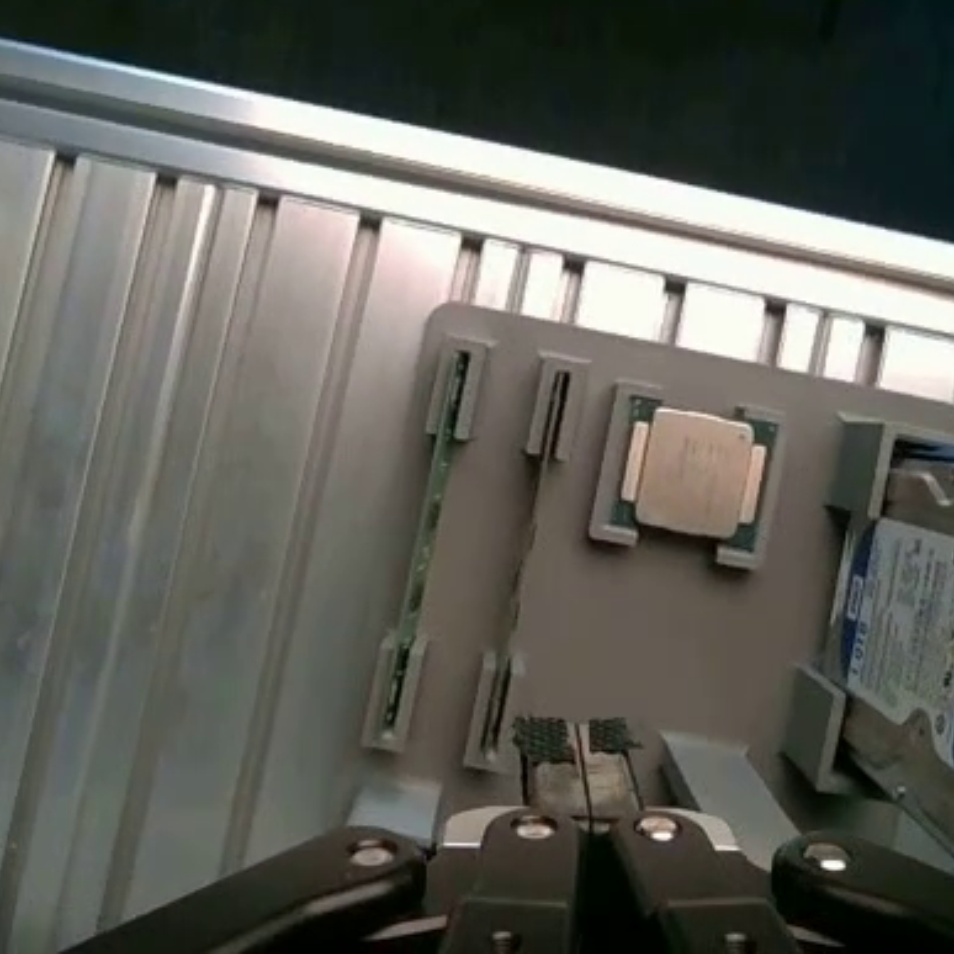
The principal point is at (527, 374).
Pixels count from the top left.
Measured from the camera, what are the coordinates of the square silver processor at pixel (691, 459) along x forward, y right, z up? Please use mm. (350, 59, -31)
